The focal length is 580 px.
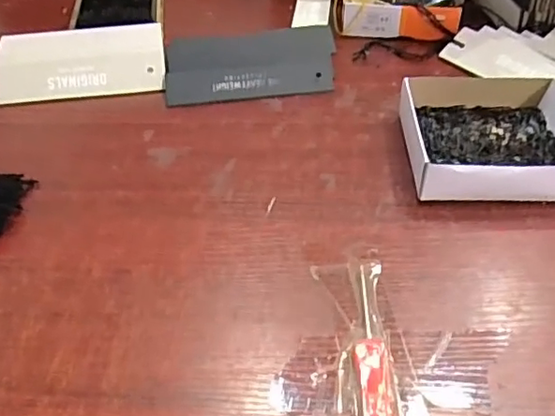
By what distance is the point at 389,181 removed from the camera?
36.1 centimetres

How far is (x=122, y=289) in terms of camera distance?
0.303 m

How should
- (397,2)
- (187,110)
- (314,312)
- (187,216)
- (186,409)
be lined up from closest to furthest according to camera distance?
1. (186,409)
2. (314,312)
3. (187,216)
4. (187,110)
5. (397,2)

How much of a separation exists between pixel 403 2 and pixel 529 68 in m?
0.125

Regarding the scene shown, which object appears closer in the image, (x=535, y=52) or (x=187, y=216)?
(x=187, y=216)

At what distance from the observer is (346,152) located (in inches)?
15.16

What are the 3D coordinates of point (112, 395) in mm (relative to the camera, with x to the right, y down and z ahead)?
(-74, 84, 259)

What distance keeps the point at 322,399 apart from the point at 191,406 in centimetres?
5.8

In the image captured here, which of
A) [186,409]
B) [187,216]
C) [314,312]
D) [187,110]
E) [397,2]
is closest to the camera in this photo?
[186,409]

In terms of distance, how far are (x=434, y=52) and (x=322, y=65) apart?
9.5 centimetres

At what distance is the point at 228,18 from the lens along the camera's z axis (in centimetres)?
53.0

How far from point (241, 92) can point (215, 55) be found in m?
0.055

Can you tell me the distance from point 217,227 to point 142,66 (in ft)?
0.578

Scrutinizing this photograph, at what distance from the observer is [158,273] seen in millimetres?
311

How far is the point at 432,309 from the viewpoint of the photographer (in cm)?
28.8

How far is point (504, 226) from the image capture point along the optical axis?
1.081 feet

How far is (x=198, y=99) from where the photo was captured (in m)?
0.437

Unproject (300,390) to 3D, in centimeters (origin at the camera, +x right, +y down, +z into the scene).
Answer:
(1.0, 8.1, 25.9)

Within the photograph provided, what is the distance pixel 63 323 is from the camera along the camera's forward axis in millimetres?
288

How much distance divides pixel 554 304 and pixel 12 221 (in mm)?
299

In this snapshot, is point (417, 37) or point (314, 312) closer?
point (314, 312)

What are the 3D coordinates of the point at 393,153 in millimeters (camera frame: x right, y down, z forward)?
(76, -36, 381)
